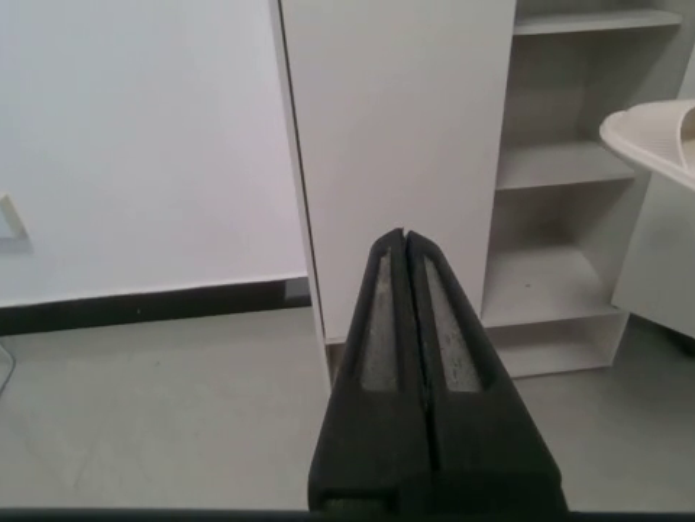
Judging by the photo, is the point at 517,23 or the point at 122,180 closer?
the point at 517,23

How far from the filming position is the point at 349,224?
0.510 meters

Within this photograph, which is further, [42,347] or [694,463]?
[42,347]

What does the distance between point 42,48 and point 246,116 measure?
25.9 cm

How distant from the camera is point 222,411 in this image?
0.674 metres

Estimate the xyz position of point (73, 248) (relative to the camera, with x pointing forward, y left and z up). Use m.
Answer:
(0.750, 0.428, 0.019)

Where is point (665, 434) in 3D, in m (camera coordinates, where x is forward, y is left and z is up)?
(0.605, -0.422, -0.230)

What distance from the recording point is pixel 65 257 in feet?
2.489

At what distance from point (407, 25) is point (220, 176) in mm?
390

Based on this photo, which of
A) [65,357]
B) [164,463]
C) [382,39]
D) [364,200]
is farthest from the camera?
[65,357]

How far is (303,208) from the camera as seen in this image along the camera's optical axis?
494mm

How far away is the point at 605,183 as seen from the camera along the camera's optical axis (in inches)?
24.09

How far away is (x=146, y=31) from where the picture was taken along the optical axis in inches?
23.94

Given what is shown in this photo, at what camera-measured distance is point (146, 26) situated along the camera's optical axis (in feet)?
1.987

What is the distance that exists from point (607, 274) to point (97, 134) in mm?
723

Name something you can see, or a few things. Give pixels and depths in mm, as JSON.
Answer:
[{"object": "cabinet", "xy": [397, 131], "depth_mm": 460}]

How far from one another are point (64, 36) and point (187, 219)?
0.277 metres

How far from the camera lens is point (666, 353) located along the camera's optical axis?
71.6 cm
